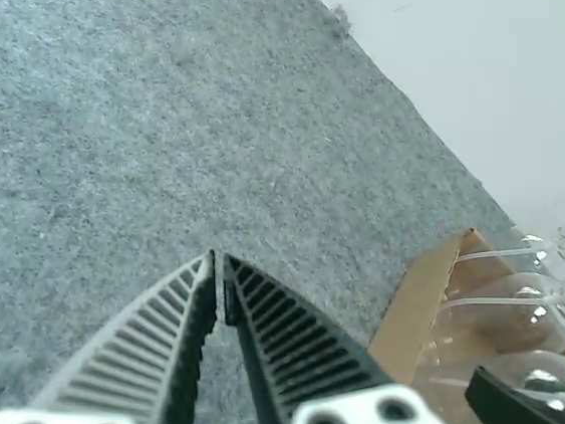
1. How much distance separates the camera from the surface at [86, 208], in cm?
Somewhere near 19.8 cm.
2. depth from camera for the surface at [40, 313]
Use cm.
Somewhere near 17.0 cm.
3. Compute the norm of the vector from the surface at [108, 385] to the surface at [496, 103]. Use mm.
Close to 418 mm.
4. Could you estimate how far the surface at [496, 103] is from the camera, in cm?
About 41.5 cm.
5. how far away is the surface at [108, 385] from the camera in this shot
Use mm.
Estimated at 87 mm.
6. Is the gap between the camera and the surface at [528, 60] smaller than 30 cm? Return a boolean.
false
